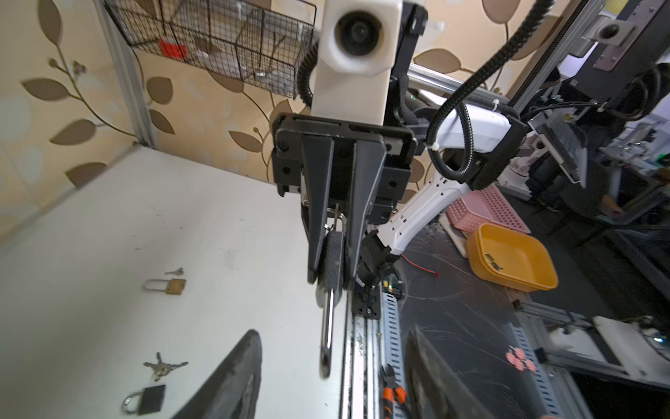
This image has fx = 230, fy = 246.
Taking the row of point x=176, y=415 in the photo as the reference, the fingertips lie above it.
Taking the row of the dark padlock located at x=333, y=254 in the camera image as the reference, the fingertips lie below it.
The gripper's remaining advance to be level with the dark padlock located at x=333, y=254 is 1.2 inches.
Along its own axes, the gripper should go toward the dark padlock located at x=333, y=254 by 0.0 inches right and 0.7 inches up.
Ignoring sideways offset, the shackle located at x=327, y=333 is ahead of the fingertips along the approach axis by 0.2 inches.
